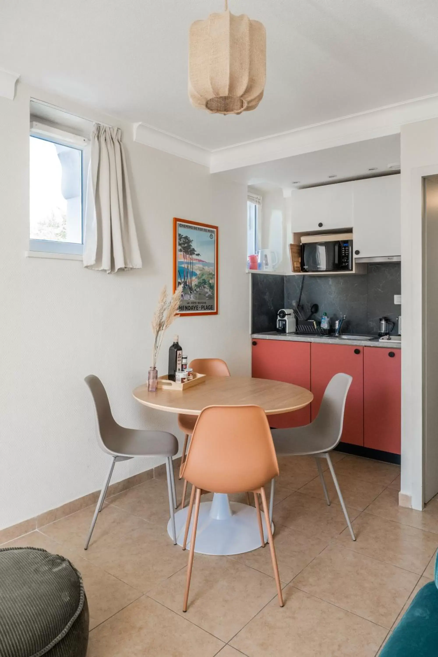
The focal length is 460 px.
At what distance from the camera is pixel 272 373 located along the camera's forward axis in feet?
14.1

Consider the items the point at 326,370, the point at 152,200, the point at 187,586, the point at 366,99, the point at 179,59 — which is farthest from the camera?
the point at 326,370

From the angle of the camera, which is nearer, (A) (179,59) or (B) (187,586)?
(B) (187,586)

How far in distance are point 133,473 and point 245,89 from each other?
2.62m

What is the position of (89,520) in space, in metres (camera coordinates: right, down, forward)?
(-0.78, 1.15, 2.74)

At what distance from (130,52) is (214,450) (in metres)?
1.95

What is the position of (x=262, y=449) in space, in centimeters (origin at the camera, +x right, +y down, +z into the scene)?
(19, 52, 196)

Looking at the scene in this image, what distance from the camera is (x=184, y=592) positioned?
6.57ft

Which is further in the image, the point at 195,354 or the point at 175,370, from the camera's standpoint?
the point at 195,354

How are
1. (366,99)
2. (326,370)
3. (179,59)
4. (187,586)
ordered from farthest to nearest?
(326,370) → (366,99) → (179,59) → (187,586)

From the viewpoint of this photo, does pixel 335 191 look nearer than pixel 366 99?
No

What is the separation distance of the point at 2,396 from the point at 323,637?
1.92 meters

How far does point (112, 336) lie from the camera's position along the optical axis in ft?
10.1

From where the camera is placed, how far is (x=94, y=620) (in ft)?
6.19

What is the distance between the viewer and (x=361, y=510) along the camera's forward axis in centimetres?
285

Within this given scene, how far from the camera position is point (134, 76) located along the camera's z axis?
249 cm

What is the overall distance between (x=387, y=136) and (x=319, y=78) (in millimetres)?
742

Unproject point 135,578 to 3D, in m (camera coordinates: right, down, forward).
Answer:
(-0.39, 1.18, 2.16)

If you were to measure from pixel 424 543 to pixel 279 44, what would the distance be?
2649 millimetres

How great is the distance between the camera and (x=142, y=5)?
1894mm

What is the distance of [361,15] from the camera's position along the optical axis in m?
1.97

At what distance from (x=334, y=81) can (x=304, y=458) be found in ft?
9.08

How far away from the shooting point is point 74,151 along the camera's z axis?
2965 mm
